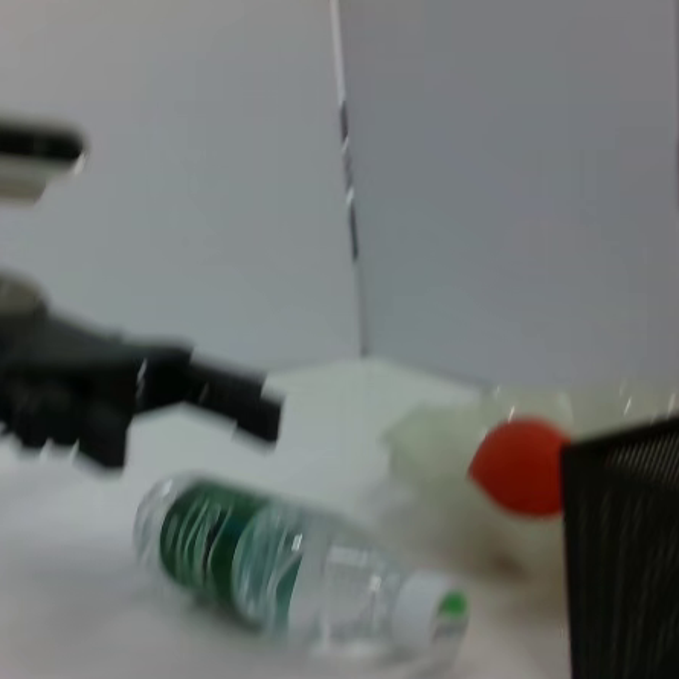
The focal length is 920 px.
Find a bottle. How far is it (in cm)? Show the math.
Position in the image: (284, 565)
Edges: (282, 634), (319, 512)
Apparent size = √((319 - 282)² + (634 - 512)²) = 127 px
Physical size ≈ 5.6 cm
Distance from the camera = focal length × physical size / apparent size = 920 × 5.6 / 127 = 40.6 cm
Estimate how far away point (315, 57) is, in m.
0.95
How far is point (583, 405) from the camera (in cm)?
59.4
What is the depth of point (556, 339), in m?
0.74
